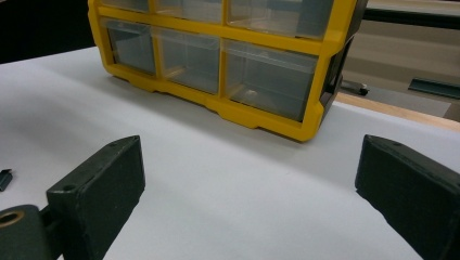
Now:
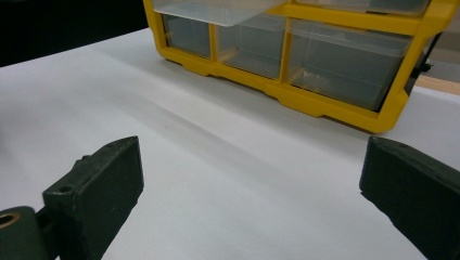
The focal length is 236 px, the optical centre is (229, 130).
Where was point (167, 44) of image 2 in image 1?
[114, 62]
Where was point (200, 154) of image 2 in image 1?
hidden
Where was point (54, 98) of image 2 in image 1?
out of view
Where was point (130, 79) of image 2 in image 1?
[72, 94]
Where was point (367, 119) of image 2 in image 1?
[293, 129]
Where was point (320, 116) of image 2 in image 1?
[256, 127]
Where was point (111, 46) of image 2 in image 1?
[56, 61]
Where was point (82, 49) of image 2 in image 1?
[22, 63]
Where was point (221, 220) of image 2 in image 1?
[149, 225]
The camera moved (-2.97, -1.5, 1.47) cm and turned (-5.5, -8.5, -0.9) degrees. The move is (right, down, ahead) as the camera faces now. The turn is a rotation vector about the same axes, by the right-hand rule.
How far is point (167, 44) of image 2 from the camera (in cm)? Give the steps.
Same point in image 1: (114, 62)
Lens distortion: small
Corrected for the turn = (114, 62) rotated by (5.5, 8.5, 0.9) degrees = (153, 40)
Parallax in x = 153 - 167 = -14 px
Pixels from centre = 153 - 229 = -76 px
Depth = (focal length × move right - pixels from centre × move ahead) / parallax = (236 × (-2.97) - (-76) × 1.47) / (-14) = (-700.92 - (-111.72)) / (-14) = -589.2 / (-14) = 42.1 cm
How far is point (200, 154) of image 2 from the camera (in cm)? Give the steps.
Same point in image 1: hidden, so can't triangulate
Depth by eye ≈ 24.5 cm
